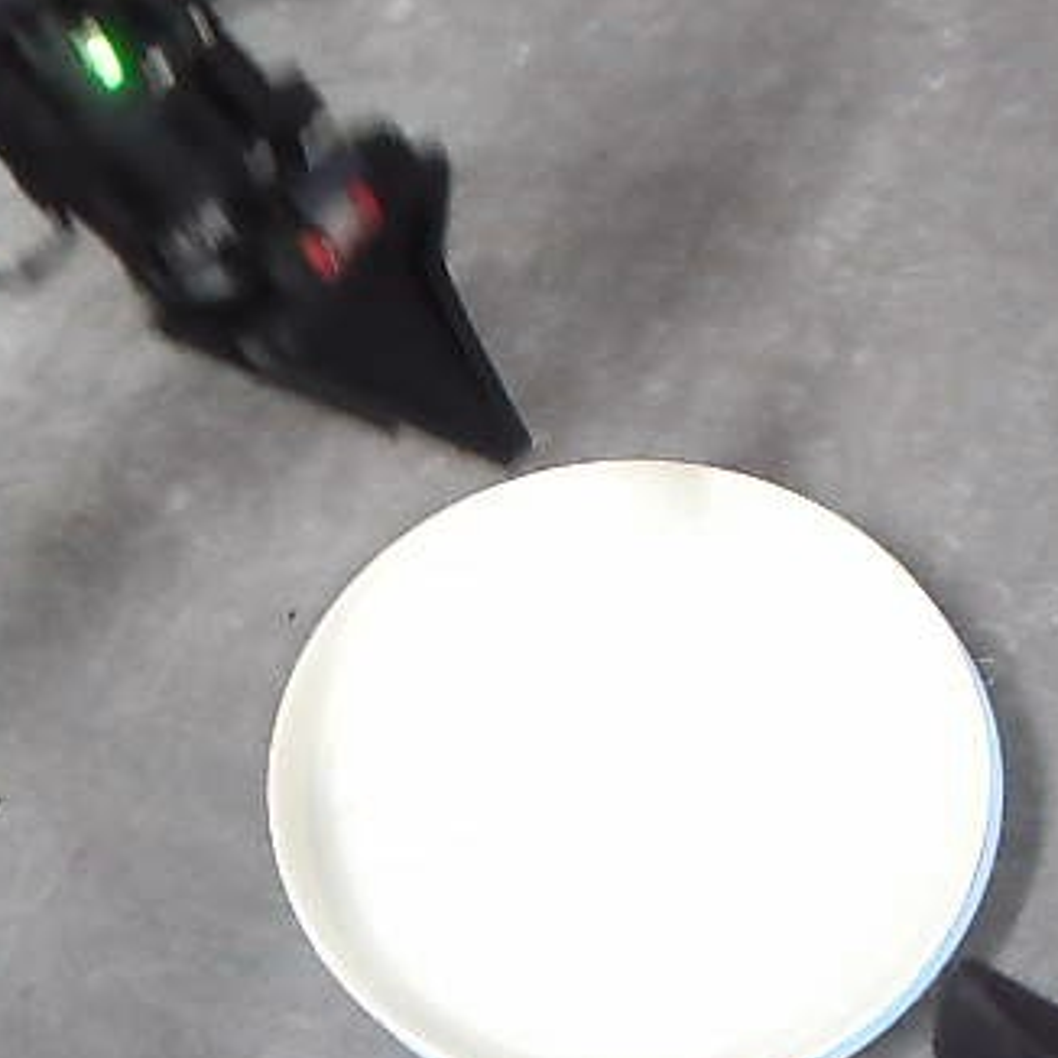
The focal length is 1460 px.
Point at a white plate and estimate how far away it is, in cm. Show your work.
Location: (637, 787)
Edge pixels: (270, 790), (1001, 790)
Size in the image = 1001 − 270 = 731 px
Actual size ≈ 20.7 cm
Depth = focal length × actual size / size in the image = 1460 × 20.7 / 731 = 41.3 cm
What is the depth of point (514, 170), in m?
0.603
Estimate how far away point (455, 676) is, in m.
0.465
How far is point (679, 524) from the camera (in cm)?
46.7
